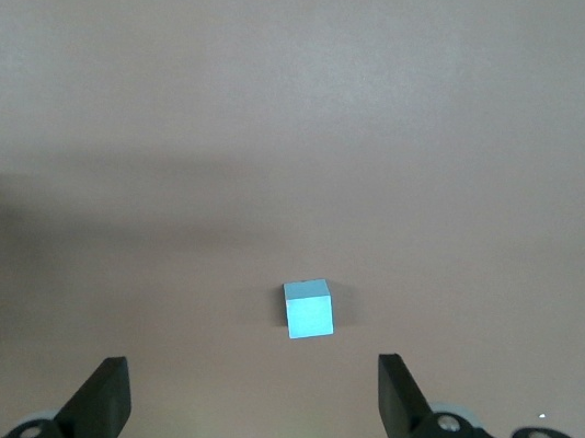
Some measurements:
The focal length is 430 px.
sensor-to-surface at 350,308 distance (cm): 65.1
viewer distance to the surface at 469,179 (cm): 60.6
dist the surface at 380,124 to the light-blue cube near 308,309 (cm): 27.3
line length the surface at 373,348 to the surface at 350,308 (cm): 8.0
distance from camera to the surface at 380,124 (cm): 58.0
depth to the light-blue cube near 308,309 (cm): 59.0
